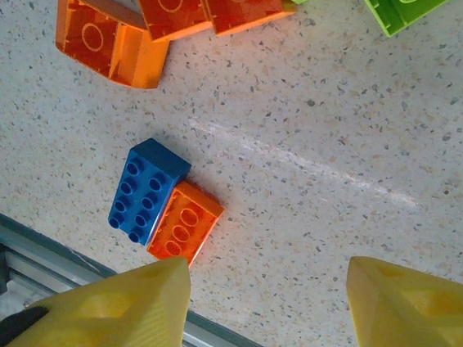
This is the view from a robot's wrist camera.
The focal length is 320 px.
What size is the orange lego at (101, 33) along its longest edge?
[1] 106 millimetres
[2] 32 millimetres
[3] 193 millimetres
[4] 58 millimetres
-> [4]
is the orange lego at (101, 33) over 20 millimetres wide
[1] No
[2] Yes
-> [2]
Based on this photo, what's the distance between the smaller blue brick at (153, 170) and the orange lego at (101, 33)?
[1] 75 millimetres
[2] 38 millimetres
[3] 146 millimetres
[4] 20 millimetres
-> [1]
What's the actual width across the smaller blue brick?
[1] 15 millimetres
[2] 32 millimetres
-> [2]
